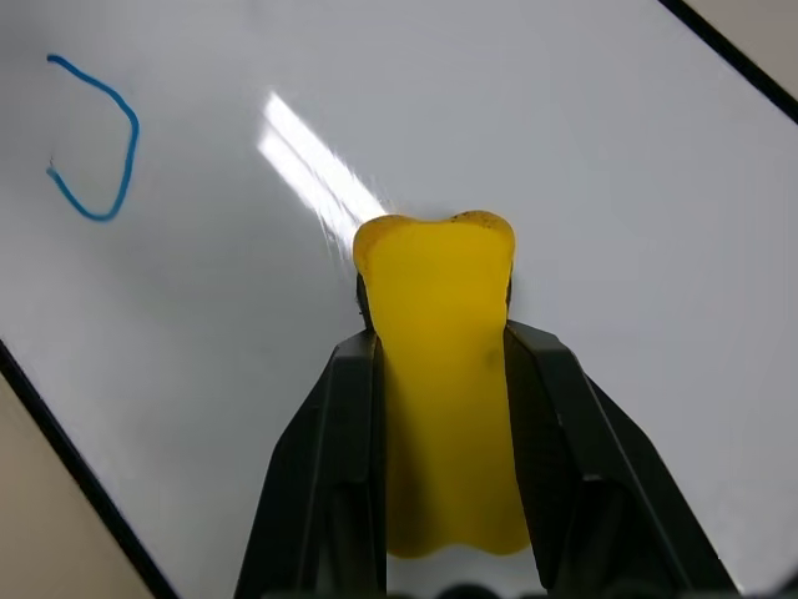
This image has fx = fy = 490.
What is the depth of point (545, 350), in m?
0.079
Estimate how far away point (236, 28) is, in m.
0.144
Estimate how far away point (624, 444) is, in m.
0.066
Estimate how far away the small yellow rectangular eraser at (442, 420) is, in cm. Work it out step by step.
Real span ~ 6.3 cm
Opposite edges: (433, 221), (448, 544)
Span in the image = sqrt((448 - 433)**2 + (544 - 221)**2) = 323 px
Distance = focal length * real span / span in the image = 490 * 6.3 / 323 = 9.6 cm
